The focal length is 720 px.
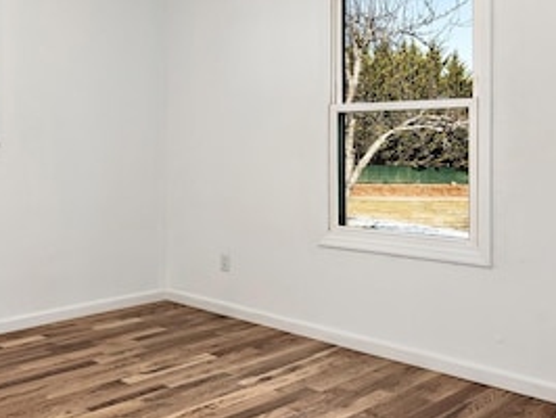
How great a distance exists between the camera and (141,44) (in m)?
5.16

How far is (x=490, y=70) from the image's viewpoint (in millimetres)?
3834

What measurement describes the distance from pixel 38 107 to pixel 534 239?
2.96m

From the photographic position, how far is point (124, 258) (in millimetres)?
5163

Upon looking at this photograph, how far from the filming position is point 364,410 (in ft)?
11.3

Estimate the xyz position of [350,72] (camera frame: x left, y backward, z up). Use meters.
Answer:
(-0.42, -4.49, 0.84)

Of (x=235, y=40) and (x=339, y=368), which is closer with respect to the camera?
(x=339, y=368)

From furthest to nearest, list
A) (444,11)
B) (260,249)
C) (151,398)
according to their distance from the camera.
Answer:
(260,249) → (444,11) → (151,398)

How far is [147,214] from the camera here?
5.31 meters

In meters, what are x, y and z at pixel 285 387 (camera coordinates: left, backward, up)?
(-0.01, -3.70, -0.88)

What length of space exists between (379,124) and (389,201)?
18.0 inches

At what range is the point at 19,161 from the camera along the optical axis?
441 cm

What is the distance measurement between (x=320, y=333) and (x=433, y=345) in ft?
2.35

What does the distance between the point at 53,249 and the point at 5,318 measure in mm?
554

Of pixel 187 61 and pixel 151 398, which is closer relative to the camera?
pixel 151 398

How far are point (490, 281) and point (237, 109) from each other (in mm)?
1963

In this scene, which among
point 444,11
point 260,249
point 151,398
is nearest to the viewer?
point 151,398

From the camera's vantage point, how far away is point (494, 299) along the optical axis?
12.8 feet

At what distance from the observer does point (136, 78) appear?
5.15 meters

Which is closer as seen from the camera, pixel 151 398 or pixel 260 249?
pixel 151 398

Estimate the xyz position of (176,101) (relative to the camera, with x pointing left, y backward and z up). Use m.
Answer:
(0.76, -5.30, 0.81)

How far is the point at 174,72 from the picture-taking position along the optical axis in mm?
5293

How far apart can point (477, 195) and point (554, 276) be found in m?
0.52
